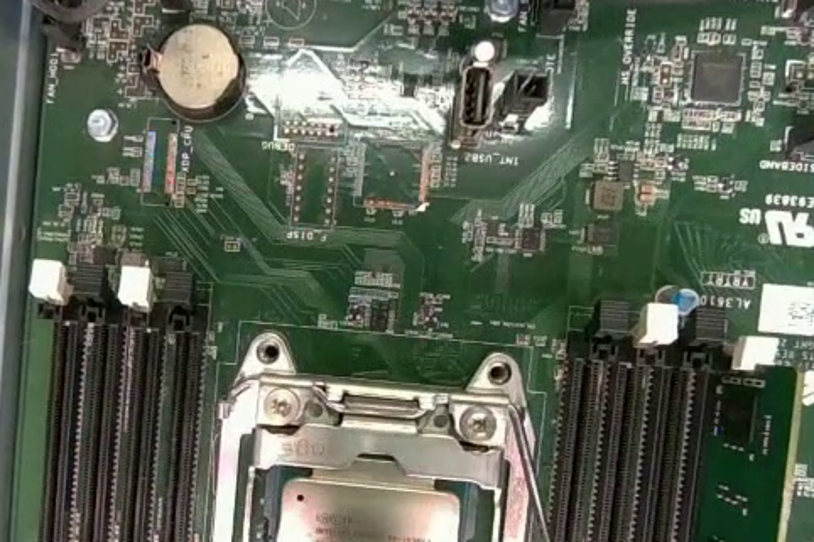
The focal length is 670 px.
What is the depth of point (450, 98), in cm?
16.0
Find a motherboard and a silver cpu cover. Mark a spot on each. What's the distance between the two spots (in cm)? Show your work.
Motherboard: at (424, 245), depth ≈ 16.2 cm
Silver cpu cover: at (365, 463), depth ≈ 15.8 cm
Offset in the image plane ≈ 5.4 cm
Depth offset = 16.2 − 15.8 = 0.4 cm
Straight-line distance = √(offset in the image plane² + depth offset²) = √(5.4² + 0.4²) = 5.4 cm
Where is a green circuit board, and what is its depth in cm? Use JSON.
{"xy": [323, 211], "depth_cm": 16.3}
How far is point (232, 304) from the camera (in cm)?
16.5
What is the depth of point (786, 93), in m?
0.156
